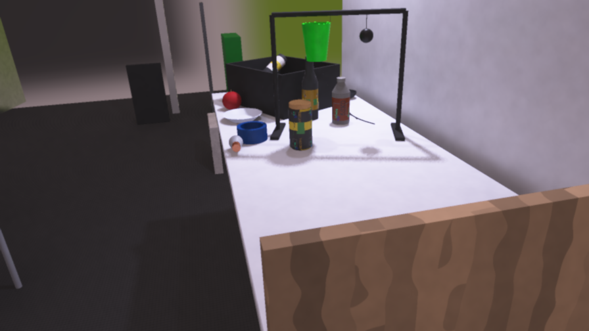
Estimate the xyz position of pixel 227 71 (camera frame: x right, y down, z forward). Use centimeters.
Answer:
(-29.0, -40.7, 175.4)

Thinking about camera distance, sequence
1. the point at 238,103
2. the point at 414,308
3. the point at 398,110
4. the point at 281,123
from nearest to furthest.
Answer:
the point at 414,308 → the point at 398,110 → the point at 281,123 → the point at 238,103

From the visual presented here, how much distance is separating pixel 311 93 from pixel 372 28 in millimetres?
451

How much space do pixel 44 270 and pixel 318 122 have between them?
172.8 cm

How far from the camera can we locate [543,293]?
1.367 ft

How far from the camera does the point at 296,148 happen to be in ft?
4.03

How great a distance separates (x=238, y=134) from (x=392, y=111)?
0.64 meters

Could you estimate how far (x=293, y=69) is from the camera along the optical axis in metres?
1.86

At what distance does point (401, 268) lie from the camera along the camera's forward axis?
35.7 cm

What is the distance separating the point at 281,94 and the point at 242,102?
0.29m

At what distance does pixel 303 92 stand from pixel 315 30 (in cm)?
31.9

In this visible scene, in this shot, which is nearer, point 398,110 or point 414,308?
point 414,308

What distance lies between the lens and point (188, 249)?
2281mm

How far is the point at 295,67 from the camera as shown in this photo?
1.84m

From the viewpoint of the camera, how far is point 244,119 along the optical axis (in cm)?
149.1

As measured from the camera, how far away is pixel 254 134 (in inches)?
50.72

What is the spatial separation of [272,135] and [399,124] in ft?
1.38

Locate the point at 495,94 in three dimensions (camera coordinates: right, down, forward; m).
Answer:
(0.507, -0.180, 1.016)

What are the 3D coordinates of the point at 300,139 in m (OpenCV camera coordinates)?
(0.019, -0.078, 1.214)

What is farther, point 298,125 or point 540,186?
point 298,125

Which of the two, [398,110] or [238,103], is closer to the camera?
[398,110]

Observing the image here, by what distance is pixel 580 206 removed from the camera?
1.247 feet

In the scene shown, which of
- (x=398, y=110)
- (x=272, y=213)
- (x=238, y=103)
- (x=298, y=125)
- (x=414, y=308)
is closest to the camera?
(x=414, y=308)
